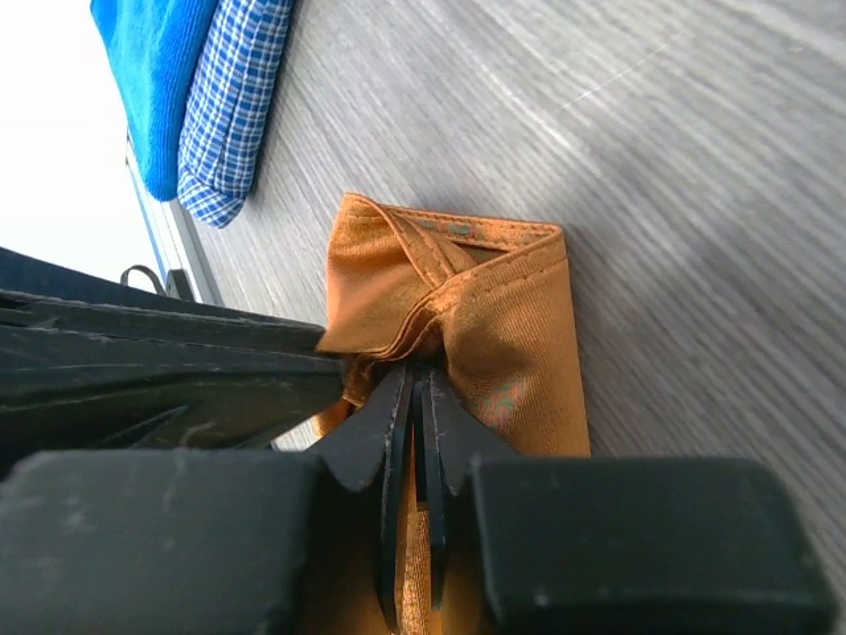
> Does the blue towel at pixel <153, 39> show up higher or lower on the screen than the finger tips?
Higher.
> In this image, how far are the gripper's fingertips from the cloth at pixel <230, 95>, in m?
0.152 meters.
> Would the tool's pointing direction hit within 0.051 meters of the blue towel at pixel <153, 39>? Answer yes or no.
No.
